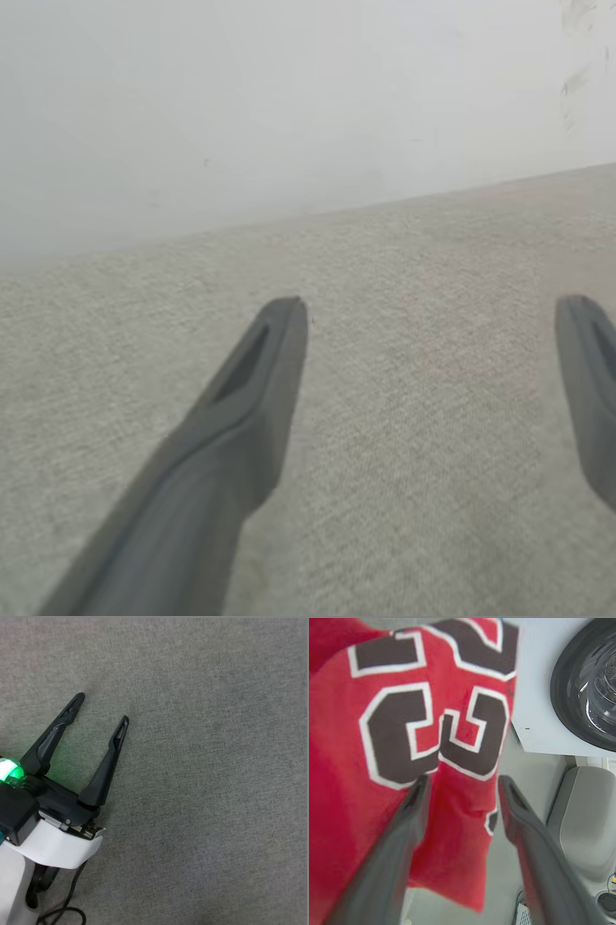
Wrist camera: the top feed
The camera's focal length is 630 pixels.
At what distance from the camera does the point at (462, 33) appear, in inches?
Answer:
Looks like 22.3 in.
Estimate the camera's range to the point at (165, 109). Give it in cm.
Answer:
It's roughly 47.6 cm from the lens.
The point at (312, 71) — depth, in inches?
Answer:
About 20.3 in from the camera.
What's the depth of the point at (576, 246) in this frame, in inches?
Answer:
Estimated at 12.8 in.
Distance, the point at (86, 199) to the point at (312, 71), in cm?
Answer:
Best guess: 19.5 cm.
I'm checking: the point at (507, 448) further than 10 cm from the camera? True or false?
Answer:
True
